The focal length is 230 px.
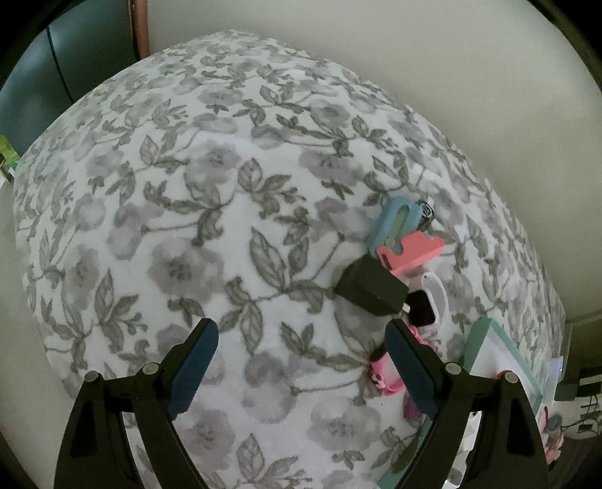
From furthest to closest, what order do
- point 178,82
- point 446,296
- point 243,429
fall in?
point 178,82 → point 446,296 → point 243,429

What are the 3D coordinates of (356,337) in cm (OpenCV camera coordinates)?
(5.1, 7.1, 19.6)

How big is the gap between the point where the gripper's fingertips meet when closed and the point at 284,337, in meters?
0.065

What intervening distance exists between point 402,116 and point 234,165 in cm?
31.1

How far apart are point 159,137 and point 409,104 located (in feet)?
1.516

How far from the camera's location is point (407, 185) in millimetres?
255

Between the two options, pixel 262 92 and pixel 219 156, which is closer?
pixel 219 156

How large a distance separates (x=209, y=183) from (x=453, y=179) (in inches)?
13.94

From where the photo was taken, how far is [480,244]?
257 millimetres

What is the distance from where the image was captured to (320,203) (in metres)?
0.233

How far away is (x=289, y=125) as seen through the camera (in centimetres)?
26.7

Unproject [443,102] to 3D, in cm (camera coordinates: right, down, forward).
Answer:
(28.4, -30.9, 31.5)

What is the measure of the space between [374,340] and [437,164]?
0.951 feet

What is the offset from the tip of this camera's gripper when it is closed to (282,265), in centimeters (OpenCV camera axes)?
(-1.5, -2.9, 7.5)

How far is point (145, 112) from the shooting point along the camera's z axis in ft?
0.796

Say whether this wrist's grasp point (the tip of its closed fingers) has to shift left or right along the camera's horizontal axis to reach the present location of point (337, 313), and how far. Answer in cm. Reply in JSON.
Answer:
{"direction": "right", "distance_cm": 3.4}

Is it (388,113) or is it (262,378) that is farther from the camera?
(388,113)

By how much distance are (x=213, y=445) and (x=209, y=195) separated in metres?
0.238

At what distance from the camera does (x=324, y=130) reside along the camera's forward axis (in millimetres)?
275

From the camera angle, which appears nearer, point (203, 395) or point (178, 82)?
point (203, 395)

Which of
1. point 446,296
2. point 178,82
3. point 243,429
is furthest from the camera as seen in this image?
point 178,82

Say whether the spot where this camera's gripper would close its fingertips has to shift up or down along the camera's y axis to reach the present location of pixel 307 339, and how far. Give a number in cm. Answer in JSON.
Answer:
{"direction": "down", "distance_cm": 3.4}

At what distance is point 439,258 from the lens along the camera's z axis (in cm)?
24.0

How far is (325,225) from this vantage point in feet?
0.740

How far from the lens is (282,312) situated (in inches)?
7.58

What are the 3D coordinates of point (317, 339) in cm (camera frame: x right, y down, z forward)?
(1.5, 7.0, 19.0)

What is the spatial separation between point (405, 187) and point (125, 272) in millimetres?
321
